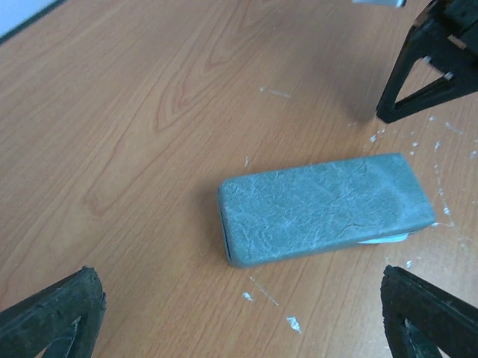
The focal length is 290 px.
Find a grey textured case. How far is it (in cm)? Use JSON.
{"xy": [282, 214], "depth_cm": 21.1}
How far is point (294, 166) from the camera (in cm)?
27.0
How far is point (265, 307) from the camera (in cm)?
21.4
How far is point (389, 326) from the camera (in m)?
0.088
